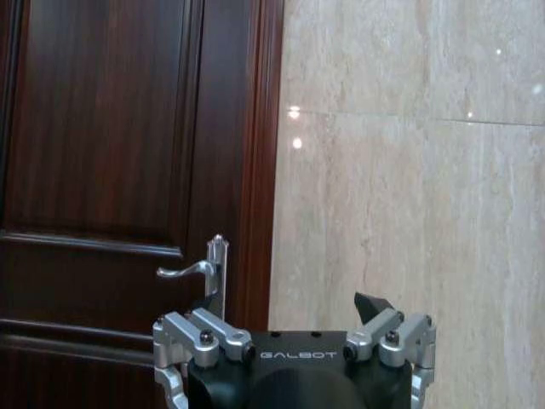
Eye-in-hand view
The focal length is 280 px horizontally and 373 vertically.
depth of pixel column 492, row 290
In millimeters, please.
426 millimeters.

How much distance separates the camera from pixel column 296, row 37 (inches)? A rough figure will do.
19 inches or so.

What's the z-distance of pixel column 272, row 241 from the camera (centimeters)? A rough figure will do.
Around 46 centimeters.

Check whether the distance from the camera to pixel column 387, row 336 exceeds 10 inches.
no

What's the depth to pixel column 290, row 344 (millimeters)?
I'd estimate 136 millimeters.

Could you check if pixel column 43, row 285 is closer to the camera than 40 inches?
yes

